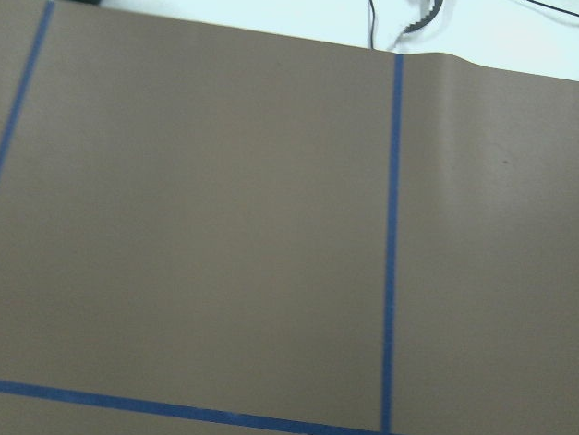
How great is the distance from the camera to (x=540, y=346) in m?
0.416

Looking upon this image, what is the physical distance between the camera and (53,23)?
1.644 feet

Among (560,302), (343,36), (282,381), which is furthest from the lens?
(343,36)

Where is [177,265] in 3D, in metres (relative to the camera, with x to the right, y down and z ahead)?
(-0.112, 0.048, 0.432)

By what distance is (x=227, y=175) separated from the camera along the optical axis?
466mm

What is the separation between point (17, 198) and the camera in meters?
0.444

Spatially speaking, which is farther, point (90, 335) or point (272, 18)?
point (272, 18)

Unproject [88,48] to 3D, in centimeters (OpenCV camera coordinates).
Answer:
(-23.2, -19.5, 49.7)

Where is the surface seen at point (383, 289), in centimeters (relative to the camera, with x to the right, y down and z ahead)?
(9.4, 7.2, 42.6)

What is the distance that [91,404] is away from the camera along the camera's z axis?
38.1 centimetres

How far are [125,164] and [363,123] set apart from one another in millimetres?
265

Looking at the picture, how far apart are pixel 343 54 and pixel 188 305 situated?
337 mm

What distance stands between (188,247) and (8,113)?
0.254 metres

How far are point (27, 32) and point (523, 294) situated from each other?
2.022ft

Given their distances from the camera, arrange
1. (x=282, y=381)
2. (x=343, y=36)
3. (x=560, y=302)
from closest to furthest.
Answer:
(x=282, y=381), (x=560, y=302), (x=343, y=36)

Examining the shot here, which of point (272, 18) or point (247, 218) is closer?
point (247, 218)

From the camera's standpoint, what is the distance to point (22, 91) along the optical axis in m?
0.479

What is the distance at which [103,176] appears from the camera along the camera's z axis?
17.98 inches

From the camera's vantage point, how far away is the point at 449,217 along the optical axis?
46.0 centimetres

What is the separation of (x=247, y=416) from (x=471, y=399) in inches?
8.19

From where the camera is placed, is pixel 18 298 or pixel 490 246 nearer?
pixel 18 298

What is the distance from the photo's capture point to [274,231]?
44.8 cm

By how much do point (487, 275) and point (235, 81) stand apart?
34.5 centimetres
